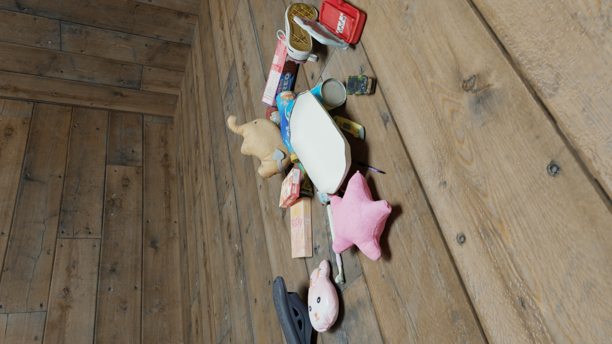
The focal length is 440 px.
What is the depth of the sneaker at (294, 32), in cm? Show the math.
Edges: (297, 3), (297, 62)
Physical size across the line of sight ≈ 16.0 cm
Apparent size = 62 − 3 = 59 px
Distance from the camera = focal length × physical size ÷ apparent size = 440 × 16.0 ÷ 59 = 119.3 cm
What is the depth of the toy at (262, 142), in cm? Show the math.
Edges: (233, 115), (265, 177)
Physical size across the line of sight ≈ 21.0 cm
Apparent size = √((265 − 233)² + (177 − 115)²) = 70 px
Distance from the camera = focal length × physical size ÷ apparent size = 440 × 21.0 ÷ 70 = 132.0 cm
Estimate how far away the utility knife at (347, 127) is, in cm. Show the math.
Edges: (333, 119), (365, 134)
Physical size across the line of sight ≈ 8.2 cm
Apparent size = √((365 − 333)² + (134 − 119)²) = 35 px
Distance from the camera = focal length × physical size ÷ apparent size = 440 × 8.2 ÷ 35 = 103.1 cm
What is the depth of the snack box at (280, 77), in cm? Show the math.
Edges: (283, 39), (265, 104)
Physical size across the line of sight ≈ 20.0 cm
Apparent size = √((283 − 265)² + (104 − 39)²) = 67 px
Distance from the camera = focal length × physical size ÷ apparent size = 440 × 20.0 ÷ 67 = 131.3 cm
